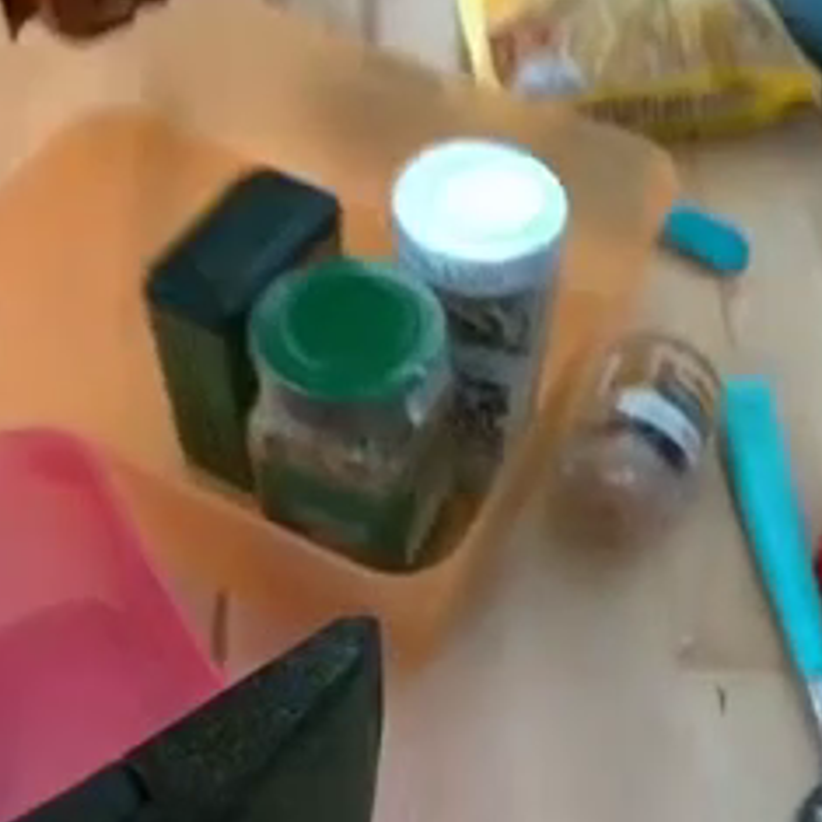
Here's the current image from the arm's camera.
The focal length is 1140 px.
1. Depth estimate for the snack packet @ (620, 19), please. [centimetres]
Close to 44.8 centimetres.
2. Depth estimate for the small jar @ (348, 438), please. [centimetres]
Close to 26.3 centimetres.
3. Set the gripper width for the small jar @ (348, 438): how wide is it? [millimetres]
I'd estimate 46 millimetres.
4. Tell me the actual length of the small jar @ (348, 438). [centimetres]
My estimate is 7.6 centimetres.
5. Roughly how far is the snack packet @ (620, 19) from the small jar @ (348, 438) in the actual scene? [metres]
My estimate is 0.262 metres.
